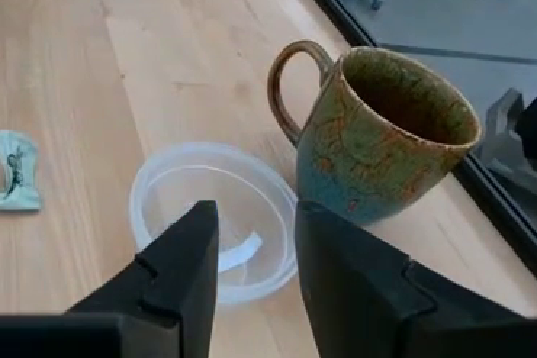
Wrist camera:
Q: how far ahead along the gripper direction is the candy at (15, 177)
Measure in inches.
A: ~6.8 inches
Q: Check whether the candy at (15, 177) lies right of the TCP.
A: no
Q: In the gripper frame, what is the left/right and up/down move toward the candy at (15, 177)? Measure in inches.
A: 5.4 inches to the left; 2.8 inches down
